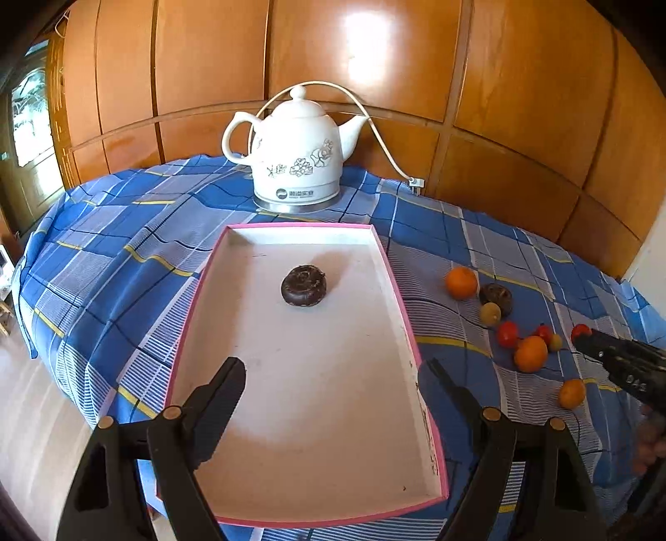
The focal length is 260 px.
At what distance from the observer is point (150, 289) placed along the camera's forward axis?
9.34 inches

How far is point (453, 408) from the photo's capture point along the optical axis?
0.247 feet

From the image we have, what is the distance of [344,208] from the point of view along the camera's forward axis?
1.317 ft

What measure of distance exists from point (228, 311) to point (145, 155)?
2.509 ft

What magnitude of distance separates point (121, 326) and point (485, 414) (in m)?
0.291

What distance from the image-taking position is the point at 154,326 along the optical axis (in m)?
0.217

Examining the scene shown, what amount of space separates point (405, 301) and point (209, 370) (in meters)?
0.206

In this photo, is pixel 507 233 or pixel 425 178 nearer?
pixel 507 233

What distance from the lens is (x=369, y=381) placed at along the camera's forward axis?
0.199 m

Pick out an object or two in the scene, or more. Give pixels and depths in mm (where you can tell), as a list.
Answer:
- white kettle (297, 150): 319 mm
- pink-edged tray (400, 291)

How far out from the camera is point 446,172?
0.464m

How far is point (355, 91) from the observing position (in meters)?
0.394

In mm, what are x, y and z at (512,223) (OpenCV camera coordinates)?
(432, -158, 481)

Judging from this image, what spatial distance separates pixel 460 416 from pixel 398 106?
0.526m

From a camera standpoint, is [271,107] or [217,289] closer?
[217,289]

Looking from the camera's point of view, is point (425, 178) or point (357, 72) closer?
point (357, 72)

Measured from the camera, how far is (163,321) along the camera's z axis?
22.3 cm

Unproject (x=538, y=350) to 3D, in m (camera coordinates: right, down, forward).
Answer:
(0.215, 0.062, 0.195)
